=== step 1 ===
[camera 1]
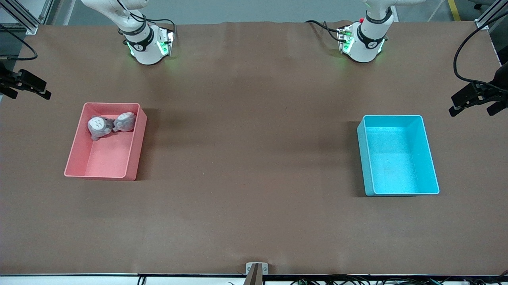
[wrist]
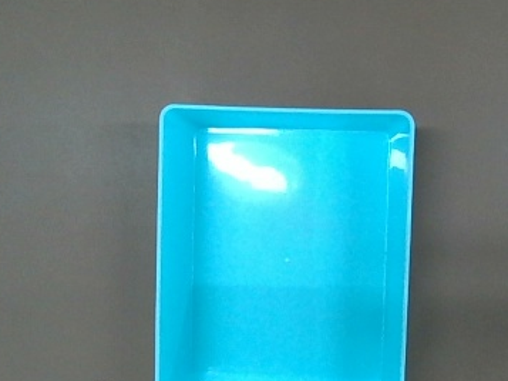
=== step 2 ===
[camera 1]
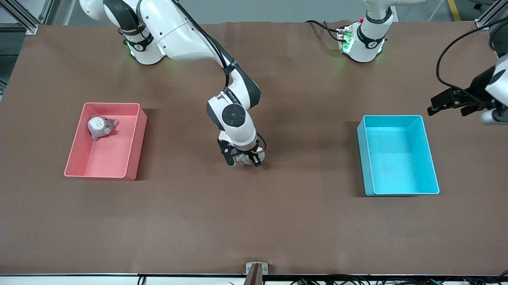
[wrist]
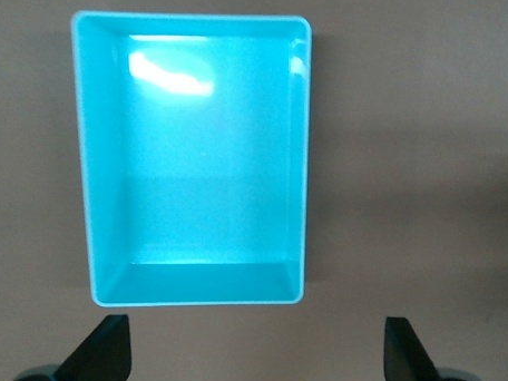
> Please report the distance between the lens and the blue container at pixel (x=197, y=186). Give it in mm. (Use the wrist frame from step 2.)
582
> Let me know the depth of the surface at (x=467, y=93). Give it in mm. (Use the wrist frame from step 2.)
555
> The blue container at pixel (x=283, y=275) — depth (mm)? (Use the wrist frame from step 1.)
626
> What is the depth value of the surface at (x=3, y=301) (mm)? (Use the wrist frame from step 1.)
667
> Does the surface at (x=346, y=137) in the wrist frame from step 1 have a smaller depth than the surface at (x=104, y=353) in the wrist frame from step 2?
No.
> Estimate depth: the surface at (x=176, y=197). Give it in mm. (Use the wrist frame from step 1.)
579
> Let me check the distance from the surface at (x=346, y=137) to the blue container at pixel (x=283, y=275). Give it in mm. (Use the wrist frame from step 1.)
172
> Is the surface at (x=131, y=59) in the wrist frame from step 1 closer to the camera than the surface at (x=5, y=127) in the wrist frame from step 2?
No.
